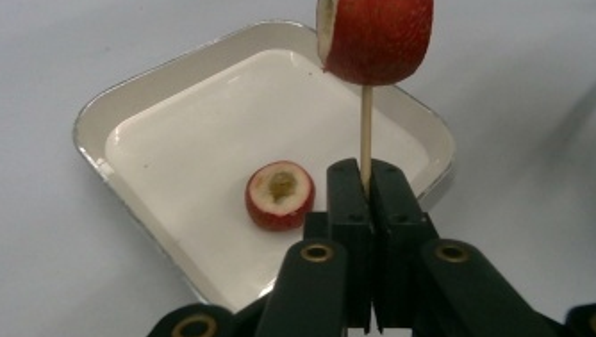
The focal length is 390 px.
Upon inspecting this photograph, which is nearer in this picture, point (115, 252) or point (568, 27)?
point (115, 252)

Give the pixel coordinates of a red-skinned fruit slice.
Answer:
(377, 13)

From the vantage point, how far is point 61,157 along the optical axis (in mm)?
200

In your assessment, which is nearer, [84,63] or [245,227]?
[245,227]

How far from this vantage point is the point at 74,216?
0.596ft

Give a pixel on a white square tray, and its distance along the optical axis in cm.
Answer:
[165,77], 22.0 cm

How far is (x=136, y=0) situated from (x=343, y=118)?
17.9 centimetres

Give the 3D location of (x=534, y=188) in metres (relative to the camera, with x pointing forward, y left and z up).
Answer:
(0.205, -0.131, -0.011)

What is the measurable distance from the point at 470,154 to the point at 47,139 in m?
0.23

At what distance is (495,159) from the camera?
8.50 inches

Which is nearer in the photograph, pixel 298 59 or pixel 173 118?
pixel 173 118

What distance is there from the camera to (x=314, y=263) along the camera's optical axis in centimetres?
6.8

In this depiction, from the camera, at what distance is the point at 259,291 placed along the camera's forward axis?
0.535ft

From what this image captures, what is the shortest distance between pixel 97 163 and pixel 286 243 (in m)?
0.09

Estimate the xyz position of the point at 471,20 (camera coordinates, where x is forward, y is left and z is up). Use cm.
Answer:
(30.0, -13.9, 11.8)

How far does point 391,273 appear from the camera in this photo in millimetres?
74

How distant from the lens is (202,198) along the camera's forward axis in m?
0.19

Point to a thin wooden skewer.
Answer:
[366,131]

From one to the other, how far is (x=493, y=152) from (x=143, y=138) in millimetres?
195

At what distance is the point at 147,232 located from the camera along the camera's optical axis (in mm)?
159
